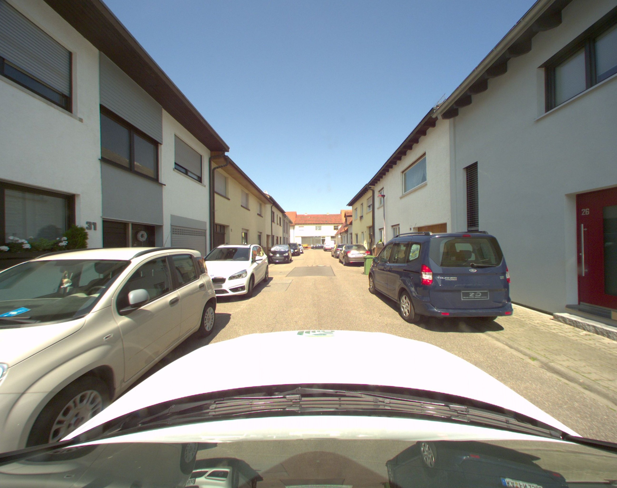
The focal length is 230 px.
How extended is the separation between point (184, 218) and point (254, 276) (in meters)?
3.81

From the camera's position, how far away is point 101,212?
522 centimetres

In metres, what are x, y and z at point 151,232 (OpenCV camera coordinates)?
(-5.08, -0.31, 7.24)

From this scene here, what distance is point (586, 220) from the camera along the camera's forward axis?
4269 millimetres

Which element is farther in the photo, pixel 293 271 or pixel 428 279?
pixel 293 271

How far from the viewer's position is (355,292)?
6.99 m

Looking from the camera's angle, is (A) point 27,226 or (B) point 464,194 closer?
(A) point 27,226

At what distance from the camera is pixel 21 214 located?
4236 mm

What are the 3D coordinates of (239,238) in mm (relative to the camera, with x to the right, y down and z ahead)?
(-4804, -245, 15049)

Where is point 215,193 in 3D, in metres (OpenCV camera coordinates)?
(-4.86, -2.42, 11.47)

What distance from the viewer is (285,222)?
1569 inches

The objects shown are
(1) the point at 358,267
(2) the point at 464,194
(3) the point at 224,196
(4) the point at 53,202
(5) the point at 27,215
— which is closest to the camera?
(5) the point at 27,215

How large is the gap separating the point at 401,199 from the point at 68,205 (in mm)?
12704

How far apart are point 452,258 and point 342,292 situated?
3653 millimetres

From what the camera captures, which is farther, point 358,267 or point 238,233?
point 238,233

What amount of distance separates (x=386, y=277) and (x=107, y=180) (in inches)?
277

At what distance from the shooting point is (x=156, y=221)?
704cm

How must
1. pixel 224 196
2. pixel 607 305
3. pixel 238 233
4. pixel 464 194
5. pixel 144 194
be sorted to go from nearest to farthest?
pixel 607 305 < pixel 144 194 < pixel 464 194 < pixel 224 196 < pixel 238 233

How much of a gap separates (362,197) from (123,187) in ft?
65.7

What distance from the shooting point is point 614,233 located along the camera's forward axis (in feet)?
12.6

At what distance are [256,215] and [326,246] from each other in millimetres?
22228

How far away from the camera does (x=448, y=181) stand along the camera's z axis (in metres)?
8.21

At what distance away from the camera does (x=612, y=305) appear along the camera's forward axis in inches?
154
